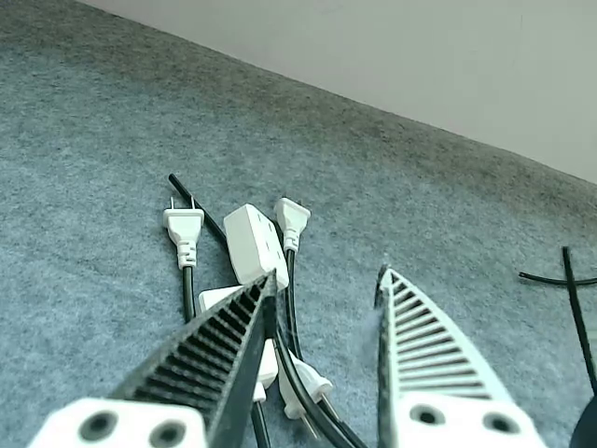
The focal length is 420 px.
(1) What's the extra depth of pixel [61, 181] beyond pixel [95, 352]?
Solution: 64 mm
(2) In terms of distance from the camera, by what margin does pixel [341, 143] exceed pixel [255, 194]?
Solution: 79 mm
(3) Given pixel [496, 284] and pixel [349, 296], return the one farther from the camera.
Solution: Pixel [496, 284]
(4) Give me the depth of pixel [394, 227].
Solution: 307 mm
